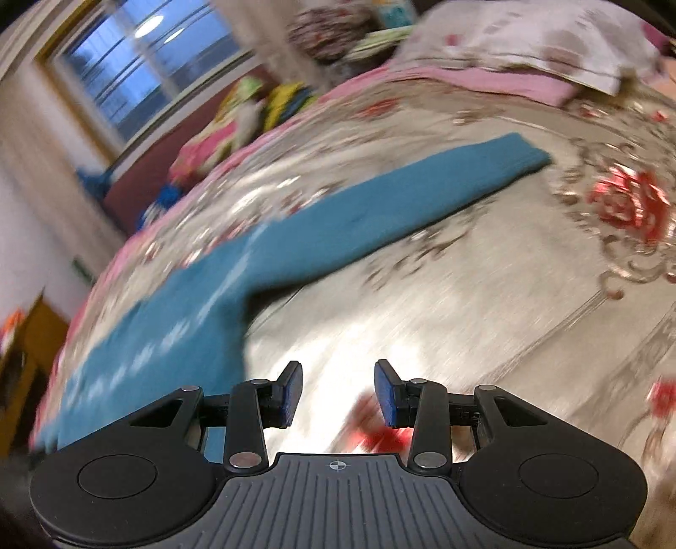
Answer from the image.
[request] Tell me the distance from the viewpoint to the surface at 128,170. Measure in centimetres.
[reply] 185.1 centimetres
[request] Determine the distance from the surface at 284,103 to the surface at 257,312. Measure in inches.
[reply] 66.5 inches
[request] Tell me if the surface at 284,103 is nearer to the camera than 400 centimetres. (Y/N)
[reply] Y
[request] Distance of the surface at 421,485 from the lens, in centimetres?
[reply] 4.9 centimetres
